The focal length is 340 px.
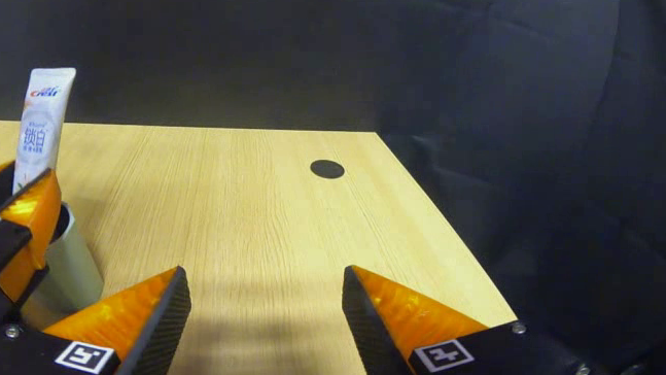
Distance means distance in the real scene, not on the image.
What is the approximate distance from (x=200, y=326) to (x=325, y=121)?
0.446 metres

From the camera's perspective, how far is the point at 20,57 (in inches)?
12.95

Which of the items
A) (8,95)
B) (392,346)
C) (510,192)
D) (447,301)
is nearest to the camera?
(392,346)

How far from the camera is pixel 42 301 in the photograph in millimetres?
179

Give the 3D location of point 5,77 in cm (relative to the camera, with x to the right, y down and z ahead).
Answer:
(-59.1, -20.2, 34.3)

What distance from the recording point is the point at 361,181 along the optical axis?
47.0cm

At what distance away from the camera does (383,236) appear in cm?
37.7

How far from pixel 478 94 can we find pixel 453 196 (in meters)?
0.246

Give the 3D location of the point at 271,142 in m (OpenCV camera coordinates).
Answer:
(-0.100, -0.083, 0.527)

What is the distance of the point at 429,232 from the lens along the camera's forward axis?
0.394m

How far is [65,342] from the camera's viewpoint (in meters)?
0.063

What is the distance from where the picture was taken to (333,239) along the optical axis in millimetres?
359

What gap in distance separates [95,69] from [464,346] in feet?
1.942

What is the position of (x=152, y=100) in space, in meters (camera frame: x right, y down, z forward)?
(-0.298, -0.160, 0.471)

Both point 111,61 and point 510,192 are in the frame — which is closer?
point 111,61

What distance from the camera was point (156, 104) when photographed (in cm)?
47.8

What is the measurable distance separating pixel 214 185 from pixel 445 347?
37.1 cm

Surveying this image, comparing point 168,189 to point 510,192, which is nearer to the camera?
point 168,189

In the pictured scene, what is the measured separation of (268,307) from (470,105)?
562mm

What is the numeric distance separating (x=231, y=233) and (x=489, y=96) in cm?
57.1

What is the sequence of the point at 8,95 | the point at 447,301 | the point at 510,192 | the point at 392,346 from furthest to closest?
the point at 510,192 > the point at 8,95 > the point at 447,301 > the point at 392,346

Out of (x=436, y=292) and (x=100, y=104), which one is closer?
(x=436, y=292)

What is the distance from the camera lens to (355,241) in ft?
1.190
